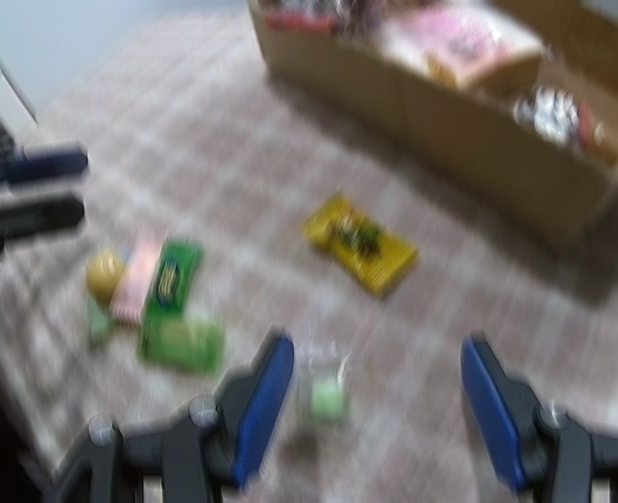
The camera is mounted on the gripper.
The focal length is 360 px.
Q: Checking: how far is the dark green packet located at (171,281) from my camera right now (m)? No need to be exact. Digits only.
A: 0.17
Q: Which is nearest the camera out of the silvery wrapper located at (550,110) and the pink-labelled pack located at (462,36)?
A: silvery wrapper
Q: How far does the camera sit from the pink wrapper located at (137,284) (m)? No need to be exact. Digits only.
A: 0.18
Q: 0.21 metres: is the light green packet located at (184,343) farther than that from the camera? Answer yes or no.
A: No
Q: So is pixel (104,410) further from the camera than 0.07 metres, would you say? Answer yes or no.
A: Yes
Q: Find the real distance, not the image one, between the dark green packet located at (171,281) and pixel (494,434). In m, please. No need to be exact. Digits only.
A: 0.15
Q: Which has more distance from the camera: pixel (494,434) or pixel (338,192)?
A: pixel (338,192)
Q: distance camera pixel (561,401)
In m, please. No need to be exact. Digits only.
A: 0.11
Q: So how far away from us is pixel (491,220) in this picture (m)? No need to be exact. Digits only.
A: 0.16
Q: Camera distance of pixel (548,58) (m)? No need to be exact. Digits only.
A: 0.20
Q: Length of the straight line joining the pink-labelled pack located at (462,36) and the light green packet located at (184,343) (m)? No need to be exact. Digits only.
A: 0.23
